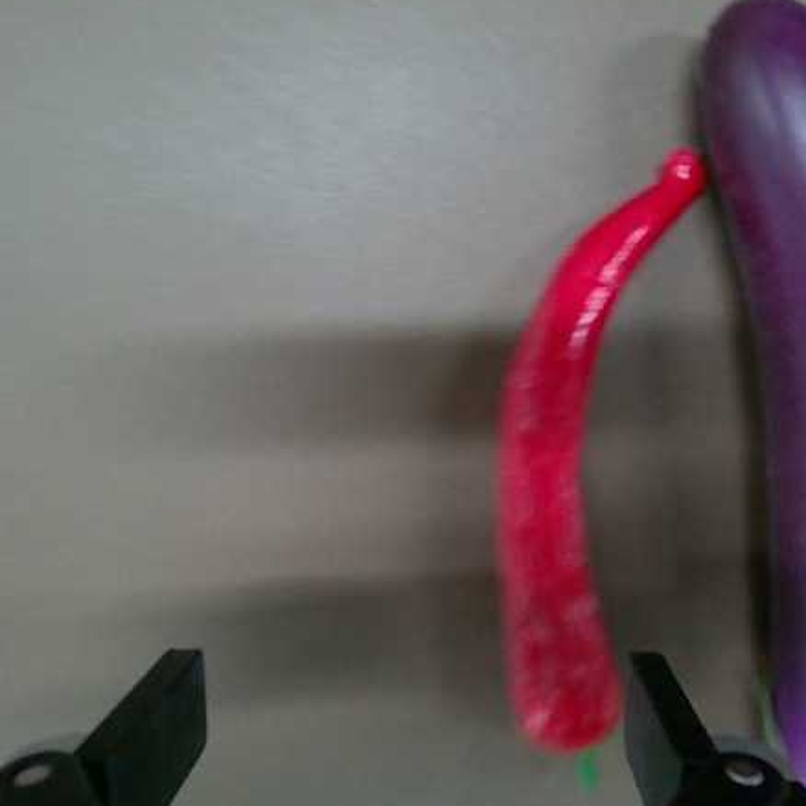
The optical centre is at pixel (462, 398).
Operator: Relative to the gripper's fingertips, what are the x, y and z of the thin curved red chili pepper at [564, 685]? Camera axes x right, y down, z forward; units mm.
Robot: [38, 16, 30]
